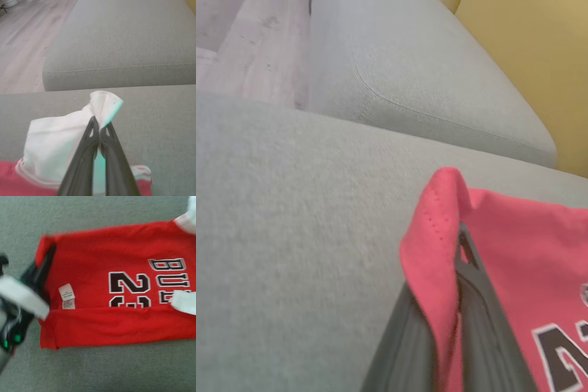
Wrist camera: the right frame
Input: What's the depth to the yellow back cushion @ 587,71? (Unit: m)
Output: 0.629 m
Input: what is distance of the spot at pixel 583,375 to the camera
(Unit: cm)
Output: 15.6 cm
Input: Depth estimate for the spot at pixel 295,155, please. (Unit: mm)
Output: 223 mm
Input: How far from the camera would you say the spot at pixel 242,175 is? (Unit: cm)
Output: 19.3 cm
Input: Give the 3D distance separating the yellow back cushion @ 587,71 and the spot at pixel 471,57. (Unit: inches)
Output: 12.3 in
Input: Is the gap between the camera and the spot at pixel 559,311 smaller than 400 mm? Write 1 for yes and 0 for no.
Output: 1
